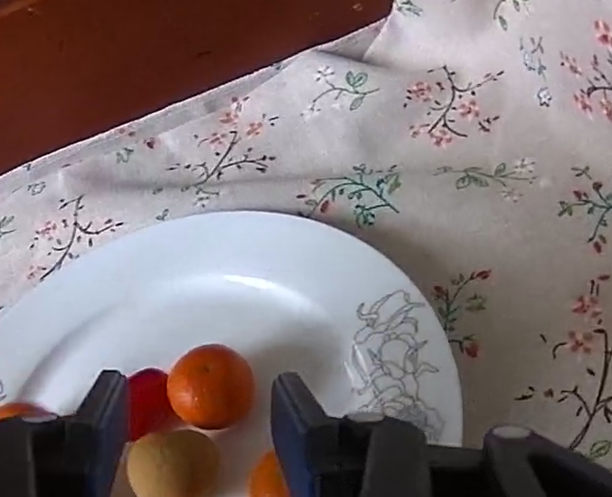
(1) Farther one, the spot at x=458, y=490 or the spot at x=100, y=261?
Solution: Looks like the spot at x=100, y=261.
(2) How far off is the spot at x=494, y=101 from the spot at x=100, y=89 in inches?
Solution: It's about 8.1 inches.
(3) What's the distance between the spot at x=382, y=321 and the spot at x=458, y=490 in inches?
Solution: About 5.8 inches, straight-line.
